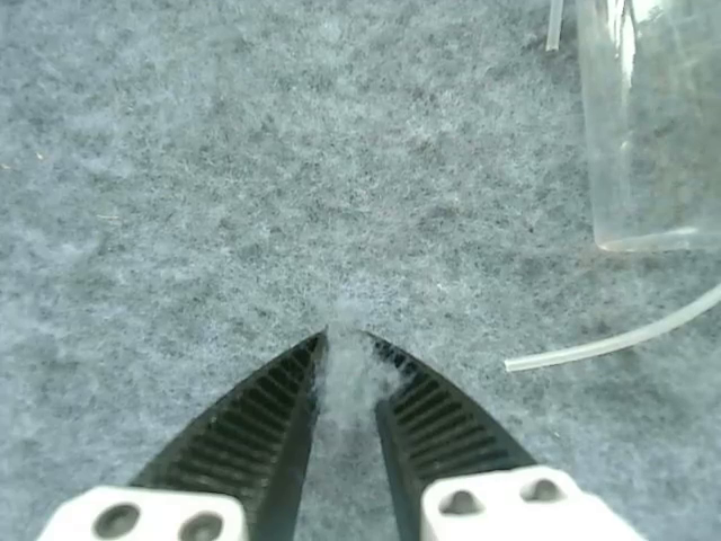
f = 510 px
The surface at (25, 299) closer than 6 cm to the lens?
Options: Yes | No
No
What's the depth of the loose tube near (614, 344) in this frame?
Options: 7.6 cm | 13.1 cm
13.1 cm
Distance of the loose tube near (614, 344) relative to the surface at (523, 435)?
Options: 2.1 cm | 3.3 cm
3.3 cm
Straight-line distance, the surface at (671, 265) to the surface at (640, 46)?
Options: 5.9 cm | 11.6 cm | 8.2 cm | 4.2 cm
5.9 cm
How distant is the surface at (474, 343) from the surface at (8, 152)?
Options: 7.5 cm | 13.7 cm
13.7 cm
need distance the surface at (674, 222) to the surface at (25, 299)
Options: 7.7 cm | 11.5 cm | 5.1 cm | 17.2 cm
17.2 cm
Find the depth of the surface at (474, 343).
Options: 41.5 cm | 13.2 cm | 23.4 cm
13.2 cm
